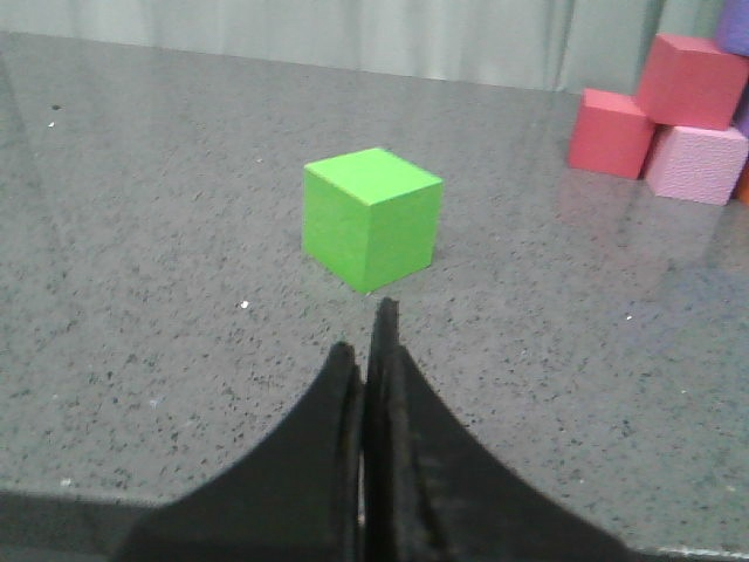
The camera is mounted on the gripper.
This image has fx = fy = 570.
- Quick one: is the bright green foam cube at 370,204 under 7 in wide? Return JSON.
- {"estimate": true}
